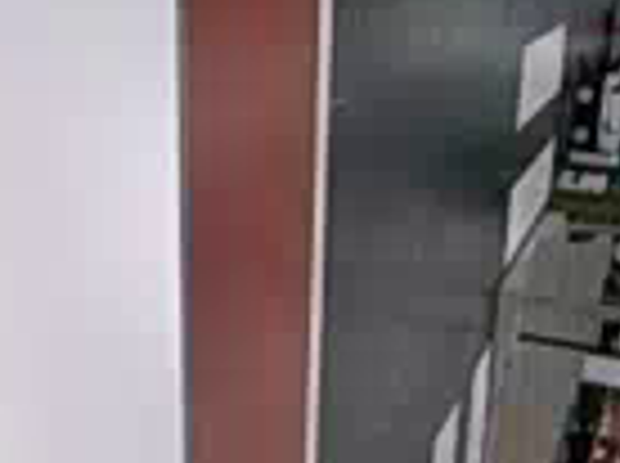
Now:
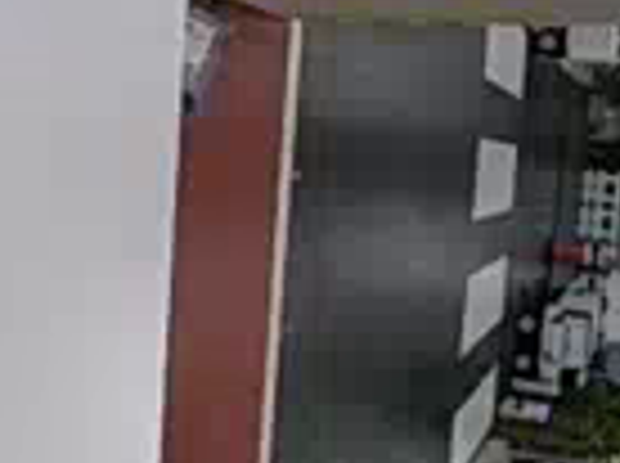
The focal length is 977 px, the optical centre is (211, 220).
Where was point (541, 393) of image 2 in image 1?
[599, 165]
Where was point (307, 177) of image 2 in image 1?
out of view
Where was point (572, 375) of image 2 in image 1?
out of view
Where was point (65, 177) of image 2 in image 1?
out of view
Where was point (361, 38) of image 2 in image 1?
out of view
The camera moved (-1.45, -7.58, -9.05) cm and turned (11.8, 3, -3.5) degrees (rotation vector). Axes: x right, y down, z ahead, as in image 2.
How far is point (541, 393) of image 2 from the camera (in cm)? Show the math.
Match in image 1: (599, 165)
Lens distortion: small
Without the rotation = (599, 165) rotated by (-11.8, -3, 3.5) degrees = (542, 389)
Shift in y = 389 − 393 = -4 px, too small to triangulate
Depth by eye ≈ 922.3 cm
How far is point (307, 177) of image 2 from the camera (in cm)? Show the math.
Match in image 1: out of view, so can't triangulate
Depth by eye ≈ 340.8 cm
